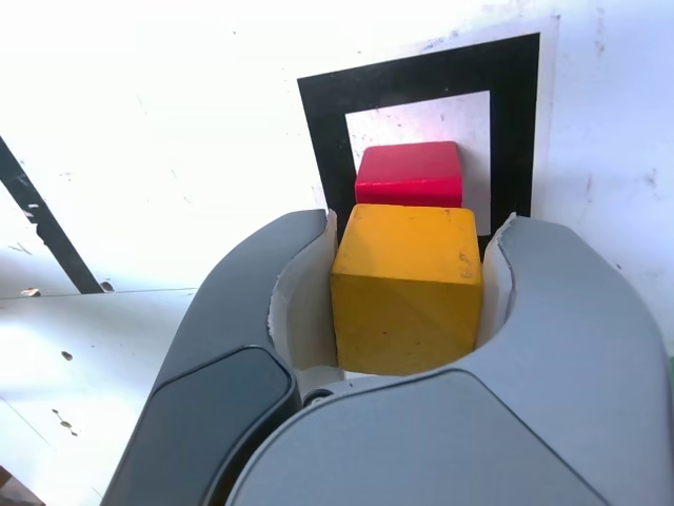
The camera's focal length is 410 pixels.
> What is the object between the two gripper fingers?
It is a yellow-orange block.
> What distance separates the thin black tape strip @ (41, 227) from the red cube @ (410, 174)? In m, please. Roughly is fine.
0.23 m
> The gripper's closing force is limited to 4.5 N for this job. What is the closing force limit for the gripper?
The closing force limit is 4.5 N.
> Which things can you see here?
I can see a grey gripper, a yellow-orange block, a red block, a black square outline, a black strip and a scuffed white surface.
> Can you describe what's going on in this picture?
A grey gripper has its two fingers on either side of a yellow-orange block, with a red block just beyond it. The red block sits inside a black square outline on a scuffed white surface. More black shows as a strip along the left edge.
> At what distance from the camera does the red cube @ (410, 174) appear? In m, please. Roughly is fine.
0.16 m
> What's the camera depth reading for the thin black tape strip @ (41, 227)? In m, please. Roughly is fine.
0.26 m
